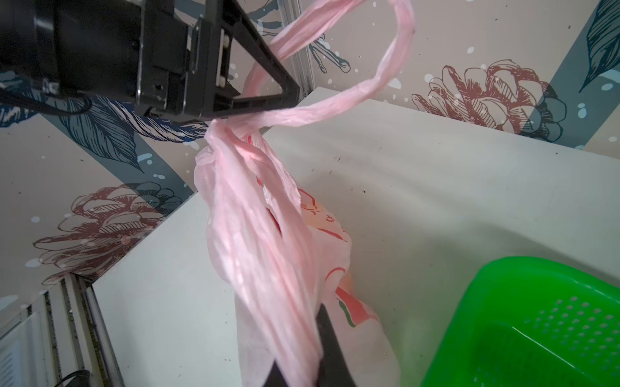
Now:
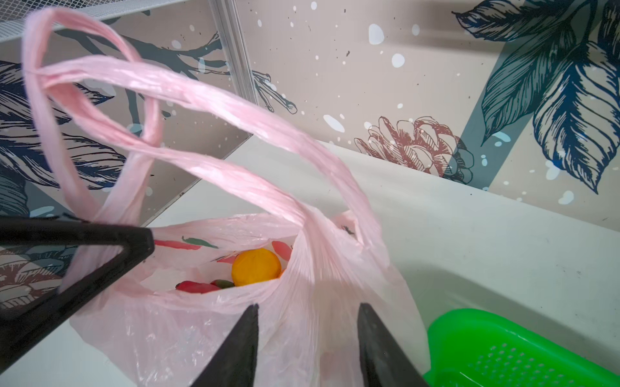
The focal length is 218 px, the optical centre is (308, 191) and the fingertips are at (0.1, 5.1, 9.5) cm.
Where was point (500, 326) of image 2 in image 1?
[569, 277]
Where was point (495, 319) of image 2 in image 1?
[564, 270]
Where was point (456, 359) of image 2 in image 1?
[509, 312]
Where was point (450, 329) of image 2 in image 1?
[503, 274]
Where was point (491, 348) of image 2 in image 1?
[556, 302]
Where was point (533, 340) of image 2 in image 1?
[614, 295]
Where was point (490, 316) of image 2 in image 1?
[557, 266]
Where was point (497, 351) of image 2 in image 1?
[564, 306]
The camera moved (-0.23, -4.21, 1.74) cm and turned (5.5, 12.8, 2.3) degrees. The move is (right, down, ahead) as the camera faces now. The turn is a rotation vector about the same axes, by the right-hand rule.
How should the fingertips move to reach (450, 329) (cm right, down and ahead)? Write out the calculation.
In image 1: (503, 274)
Lens distortion: small
Without the rotation = (503, 274) rotated by (-5.5, -12.8, -2.3) degrees = (437, 278)
Shift in y = 278 - 329 = -51 px
Pixels from centre = 278 - 191 = 87 px
Depth = (focal length × move down - pixels from centre × move ahead) / shift = (218 × (-4.21) - 87 × 1.74) / (-51) = (-917.78 - 151.38) / (-51) = -1069.16 / (-51) = 21.0 cm
Right of the camera ≈ 13.8 cm
Down from the camera ≈ 12.5 cm
Offset = (right, down, depth) - fingertips = (13.8, 12.5, 21.0) - (0.1, 5.1, 9.5) = (13.7, 7.4, 11.5) cm
Between the fingers? no
